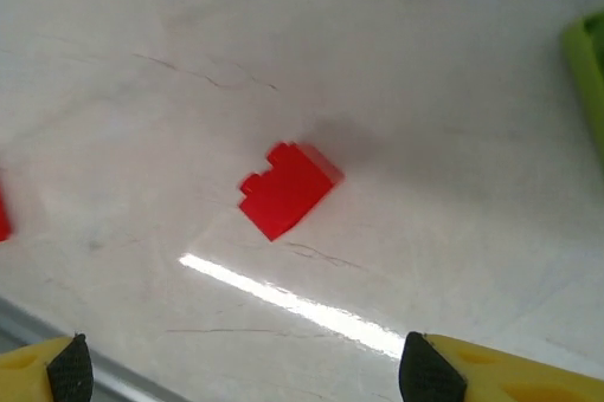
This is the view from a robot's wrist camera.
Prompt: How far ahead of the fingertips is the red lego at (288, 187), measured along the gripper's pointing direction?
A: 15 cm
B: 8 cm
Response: B: 8 cm

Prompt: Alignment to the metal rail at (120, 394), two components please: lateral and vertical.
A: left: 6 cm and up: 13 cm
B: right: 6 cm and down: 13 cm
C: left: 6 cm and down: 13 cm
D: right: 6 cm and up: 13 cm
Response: C: left: 6 cm and down: 13 cm

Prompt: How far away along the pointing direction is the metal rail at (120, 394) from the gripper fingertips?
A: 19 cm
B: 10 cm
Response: B: 10 cm

